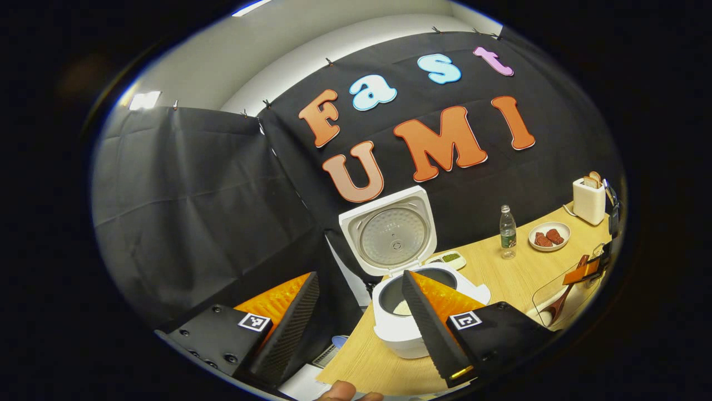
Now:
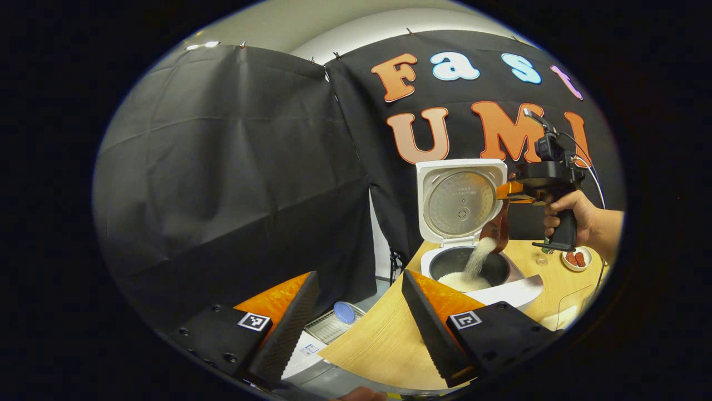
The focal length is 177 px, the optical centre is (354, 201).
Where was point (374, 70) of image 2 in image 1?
[301, 115]
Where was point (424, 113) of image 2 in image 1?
[352, 151]
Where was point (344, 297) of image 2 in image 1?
[337, 331]
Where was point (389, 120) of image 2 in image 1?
[324, 165]
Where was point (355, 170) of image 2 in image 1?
[306, 220]
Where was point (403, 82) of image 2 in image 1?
[328, 123]
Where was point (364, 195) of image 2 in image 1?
[321, 241]
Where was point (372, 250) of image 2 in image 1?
[348, 286]
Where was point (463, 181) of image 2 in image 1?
[386, 219]
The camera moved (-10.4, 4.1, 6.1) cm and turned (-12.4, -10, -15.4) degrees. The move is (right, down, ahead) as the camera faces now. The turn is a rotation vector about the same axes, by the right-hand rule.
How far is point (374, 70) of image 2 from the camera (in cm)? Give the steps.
Same point in image 1: (301, 115)
Lens distortion: too large to triangulate
Estimated depth: about 77.1 cm
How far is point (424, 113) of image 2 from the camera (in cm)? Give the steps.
Same point in image 1: (352, 151)
Lens distortion: too large to triangulate
Estimated depth: about 70.9 cm
